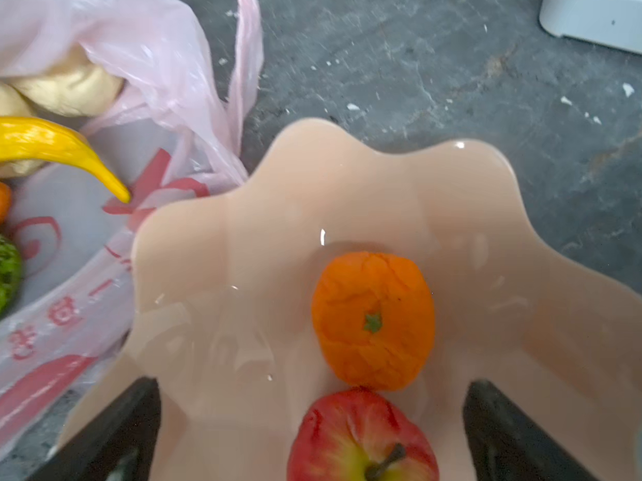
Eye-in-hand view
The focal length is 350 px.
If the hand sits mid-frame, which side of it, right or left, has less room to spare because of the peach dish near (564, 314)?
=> right
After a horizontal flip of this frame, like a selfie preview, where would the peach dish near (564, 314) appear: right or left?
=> left
